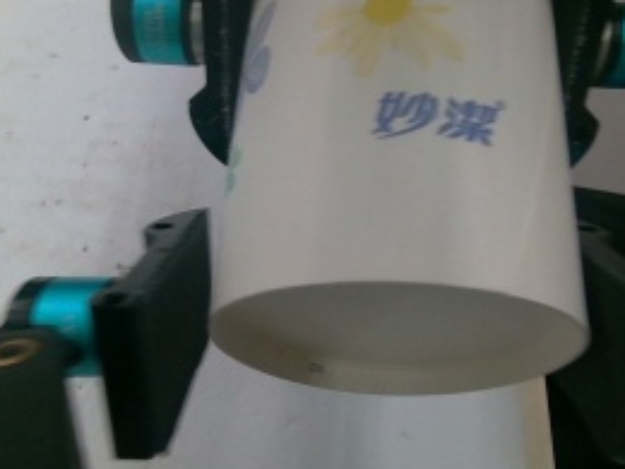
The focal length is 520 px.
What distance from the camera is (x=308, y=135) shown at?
2.47 inches

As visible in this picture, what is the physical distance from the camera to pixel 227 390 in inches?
7.91

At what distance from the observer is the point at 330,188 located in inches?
2.38

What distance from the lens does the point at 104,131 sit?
0.250 metres

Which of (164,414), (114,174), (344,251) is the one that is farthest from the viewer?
(114,174)

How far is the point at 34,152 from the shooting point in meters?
0.244

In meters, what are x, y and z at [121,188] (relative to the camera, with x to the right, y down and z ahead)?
(-0.086, -0.021, 0.237)

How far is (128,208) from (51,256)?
0.037 m

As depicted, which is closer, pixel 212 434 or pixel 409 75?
pixel 409 75

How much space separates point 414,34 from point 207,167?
0.631ft

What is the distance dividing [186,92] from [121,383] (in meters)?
0.213

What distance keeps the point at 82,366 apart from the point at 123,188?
0.582ft

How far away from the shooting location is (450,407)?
201 millimetres

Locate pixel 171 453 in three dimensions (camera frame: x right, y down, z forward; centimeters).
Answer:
(-5.1, 8.0, 19.1)

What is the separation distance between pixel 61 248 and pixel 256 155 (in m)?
0.186

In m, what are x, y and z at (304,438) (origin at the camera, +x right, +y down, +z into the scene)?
(-0.003, 0.077, 0.194)

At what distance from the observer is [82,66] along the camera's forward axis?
0.874 feet

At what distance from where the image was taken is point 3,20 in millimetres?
278

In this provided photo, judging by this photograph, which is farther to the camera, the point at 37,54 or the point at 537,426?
the point at 37,54

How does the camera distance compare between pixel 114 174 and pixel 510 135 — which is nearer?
pixel 510 135

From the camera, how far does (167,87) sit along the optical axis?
26.2 centimetres

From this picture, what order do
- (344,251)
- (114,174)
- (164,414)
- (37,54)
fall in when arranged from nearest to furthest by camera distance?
(344,251)
(164,414)
(114,174)
(37,54)
